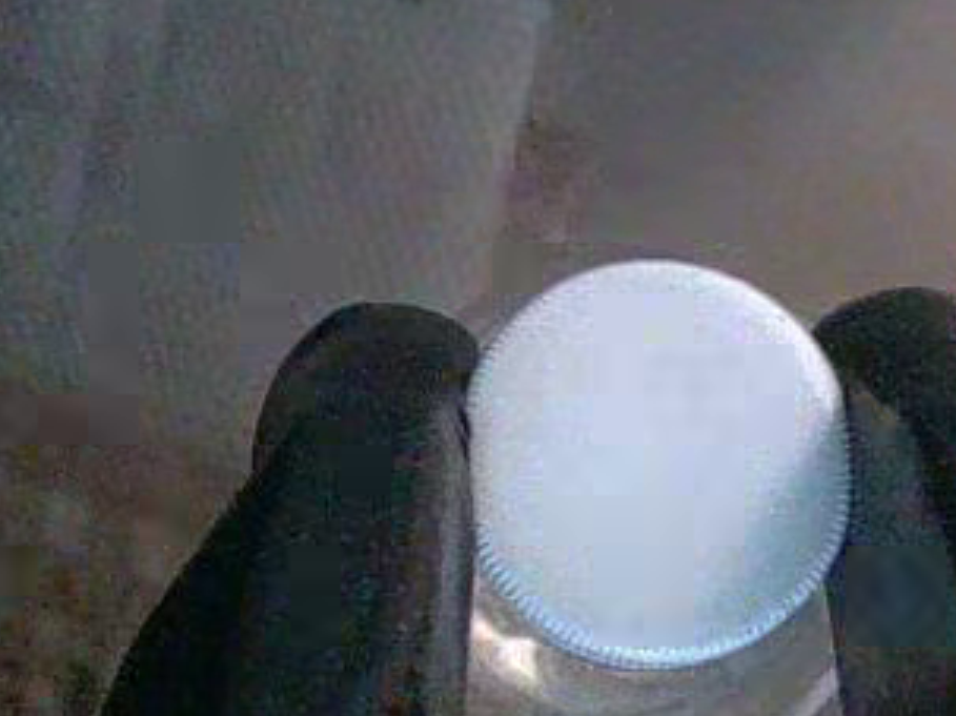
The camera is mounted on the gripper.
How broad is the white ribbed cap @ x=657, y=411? Around 2.5 cm.
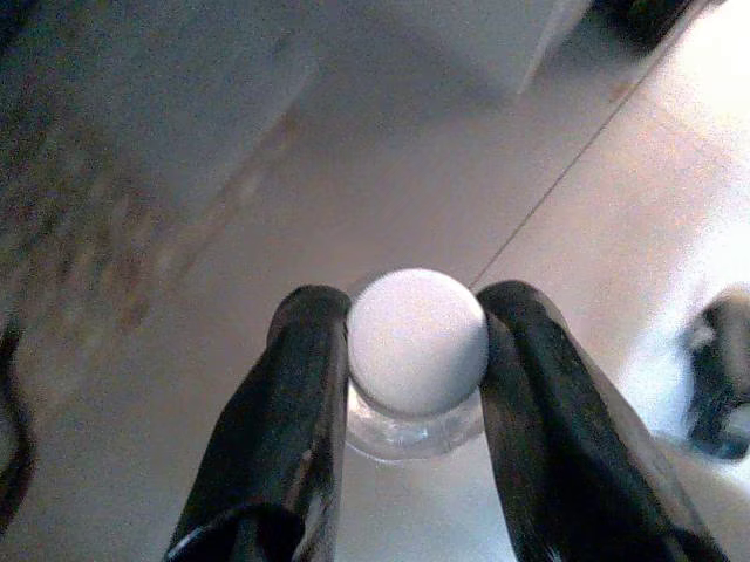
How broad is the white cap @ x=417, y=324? Around 2.5 cm.
